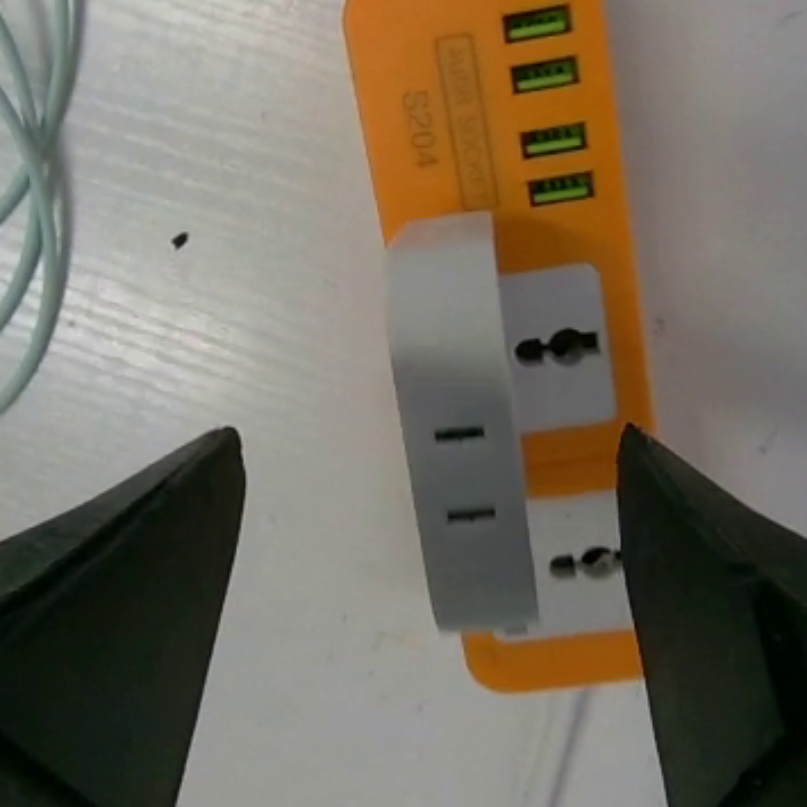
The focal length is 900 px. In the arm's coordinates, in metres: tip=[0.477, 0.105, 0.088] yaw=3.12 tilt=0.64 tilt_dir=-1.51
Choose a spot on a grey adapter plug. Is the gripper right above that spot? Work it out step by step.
Grey adapter plug: at (496, 417)
Going straight down, the gripper lands at: (425, 451)
Error right in the picture ≈ 0.012 m
Error up in the picture ≈ 0.012 m
Picture right, in the arm's axes = (cos(yaw), sin(yaw)) = (cos(3.12), sin(3.12)) = (-1.000, 0.022)
Picture up, in the arm's axes = (-sin(yaw), cos(yaw)) = (-0.022, -1.000)
Move = error right × picture right + error up × picture up = 0.012 × (-1.000, 0.022) + 0.012 × (-0.022, -1.000) = (-0.012, -0.012) m
Goal = tip + move = (0.477, 0.105) + (-0.012, -0.012) = (0.465, 0.093) m
Length of the move = √((-0.012)² + (-0.012)²) = 0.017 m
Lined up (within 0.02 m)? 0.017 < 0.02, so yes
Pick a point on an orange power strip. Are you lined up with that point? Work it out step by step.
Orange power strip: at (496, 98)
Going straight down, the gripper lands at: (425, 451)
Error right in the picture ≈ 0.010 m
Error up in the picture ≈ 0.057 m
Picture right, in the arm's axes = (cos(yaw), sin(yaw)) = (cos(3.12), sin(3.12)) = (-1.000, 0.022)
Picture up, in the arm's axes = (-sin(yaw), cos(yaw)) = (-0.022, -1.000)
Move = error right × picture right + error up × picture up = 0.010 × (-1.000, 0.022) + 0.057 × (-0.022, -1.000) = (-0.011, -0.057) m
Goal = tip + move = (0.477, 0.105) + (-0.011, -0.057) = (0.466, 0.048) m
Length of the move = √((-0.011)² + (-0.057)²) = 0.058 m
Lined up (within 0.02 m)? 0.058 ≥ 0.02, so no
